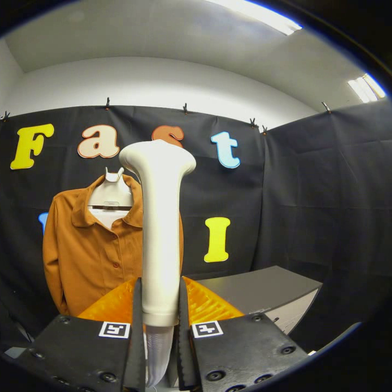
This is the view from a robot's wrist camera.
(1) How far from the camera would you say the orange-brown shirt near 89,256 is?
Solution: I'd say 42 cm.
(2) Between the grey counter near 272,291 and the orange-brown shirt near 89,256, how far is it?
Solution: 63 cm or so.
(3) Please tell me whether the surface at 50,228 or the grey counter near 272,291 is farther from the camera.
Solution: The grey counter near 272,291 is the more distant one.
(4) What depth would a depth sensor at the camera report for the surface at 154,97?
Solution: I'd estimate 103 cm.
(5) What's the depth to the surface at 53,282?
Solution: 34 cm or so.
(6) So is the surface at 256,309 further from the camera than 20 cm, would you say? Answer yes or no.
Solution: Yes.
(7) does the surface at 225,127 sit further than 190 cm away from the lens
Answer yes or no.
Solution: No.
